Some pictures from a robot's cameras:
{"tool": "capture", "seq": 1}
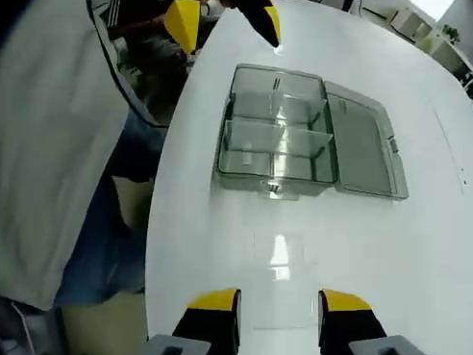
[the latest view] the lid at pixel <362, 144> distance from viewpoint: 9 inches.
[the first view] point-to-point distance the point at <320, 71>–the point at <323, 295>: 14 inches.
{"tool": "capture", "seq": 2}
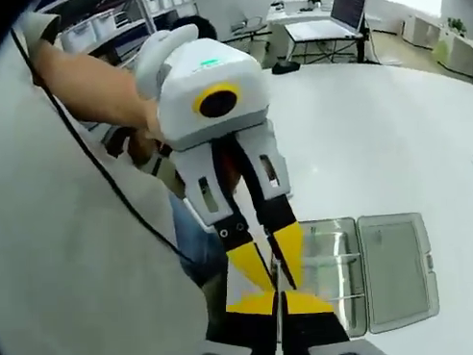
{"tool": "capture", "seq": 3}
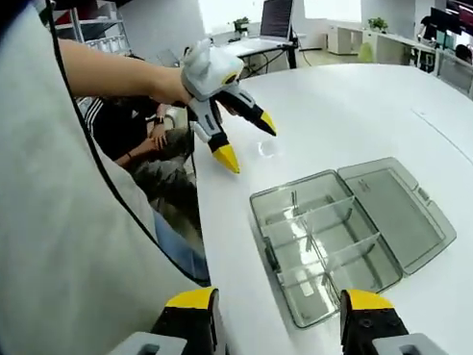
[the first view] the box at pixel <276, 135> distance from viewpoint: 8 inches.
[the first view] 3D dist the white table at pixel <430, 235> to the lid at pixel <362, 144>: 7 inches.
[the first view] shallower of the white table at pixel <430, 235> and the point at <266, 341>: The point at <266, 341>.
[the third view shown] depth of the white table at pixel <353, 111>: 16 inches.
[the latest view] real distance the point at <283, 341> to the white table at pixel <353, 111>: 19 inches.
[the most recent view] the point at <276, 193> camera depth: 10 inches.
